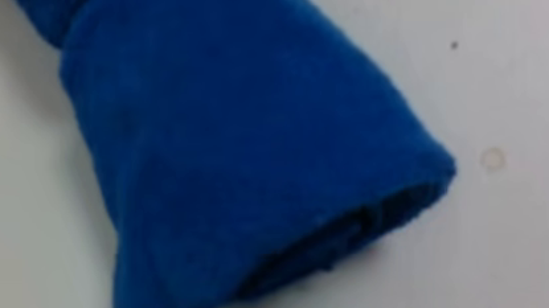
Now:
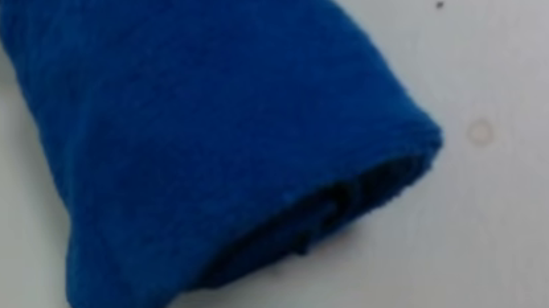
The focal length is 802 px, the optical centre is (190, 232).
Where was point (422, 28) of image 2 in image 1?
[439, 66]
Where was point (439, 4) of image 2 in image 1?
[454, 45]
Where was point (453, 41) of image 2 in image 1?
[466, 78]
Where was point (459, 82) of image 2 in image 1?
[472, 114]
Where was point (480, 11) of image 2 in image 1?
[492, 51]
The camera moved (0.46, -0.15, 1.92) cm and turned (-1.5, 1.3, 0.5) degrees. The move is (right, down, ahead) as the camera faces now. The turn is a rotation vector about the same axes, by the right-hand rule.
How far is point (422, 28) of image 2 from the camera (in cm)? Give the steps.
Match in image 1: (439, 66)
Lens distortion: small
With the camera's turn undone = (439, 66) rotated by (1.5, -1.3, -0.5) degrees = (419, 43)
Shift in y = 43 - 28 = 15 px
Pixels from centre = 43 - 232 = -189 px
Depth = (focal length · move down - pixels from centre · move ahead) / shift = (802 · (-0.15) - (-189) · 1.92) / 15 = (-120.3 - (-362.88)) / 15 = 242.58 / 15 = 16.2 cm
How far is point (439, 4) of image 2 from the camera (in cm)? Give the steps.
Match in image 1: (454, 45)
Lens distortion: small
With the camera's turn undone = (454, 45) rotated by (1.5, -1.3, -0.5) degrees = (434, 22)
Shift in y = 22 - 4 = 18 px
Pixels from centre = 22 - 232 = -210 px
Depth = (focal length · move down - pixels from centre · move ahead) / shift = (802 · (-0.15) - (-210) · 1.92) / 18 = (-120.3 - (-403.2)) / 18 = 282.9 / 18 = 15.7 cm
